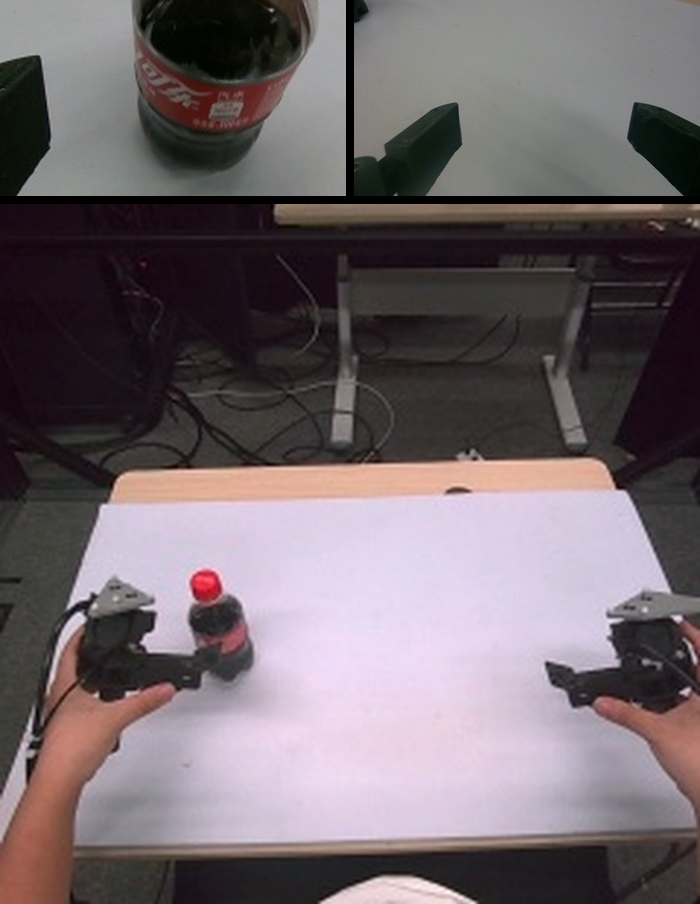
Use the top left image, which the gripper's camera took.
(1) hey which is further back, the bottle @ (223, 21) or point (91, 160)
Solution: Point (91, 160) lies farther out.
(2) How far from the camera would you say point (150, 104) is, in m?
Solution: Somewhere near 0.154 m.
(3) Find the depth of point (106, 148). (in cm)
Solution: Around 20.6 cm.
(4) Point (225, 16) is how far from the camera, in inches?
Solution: 4.6 in from the camera.
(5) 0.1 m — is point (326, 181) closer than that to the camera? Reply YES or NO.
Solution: NO
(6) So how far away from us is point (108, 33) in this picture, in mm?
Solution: I'd say 241 mm.
